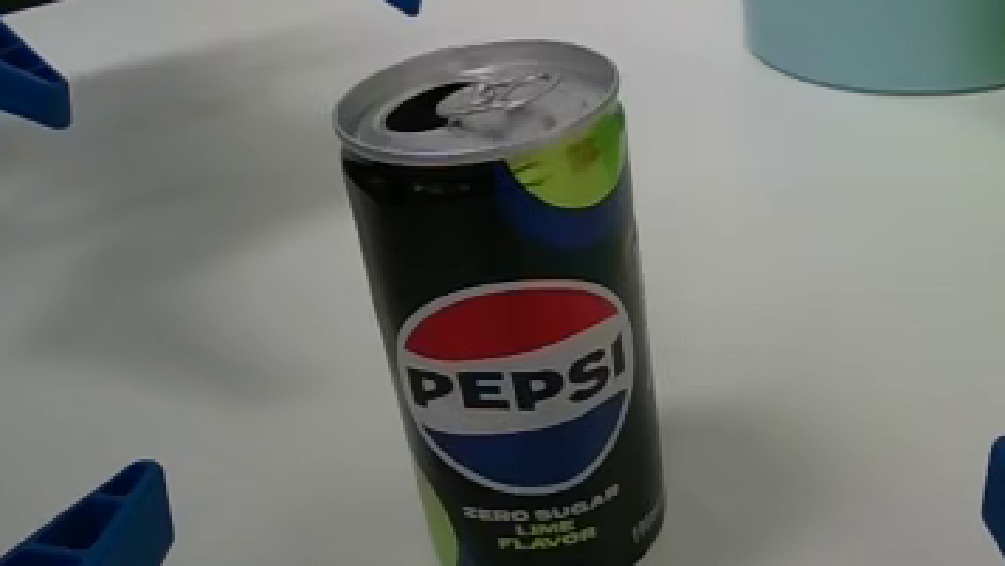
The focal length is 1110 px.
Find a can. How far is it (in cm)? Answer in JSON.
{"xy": [496, 226], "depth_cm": 18.2}
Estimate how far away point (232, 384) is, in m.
0.303
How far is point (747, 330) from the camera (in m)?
0.298
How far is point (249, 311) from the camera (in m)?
0.336
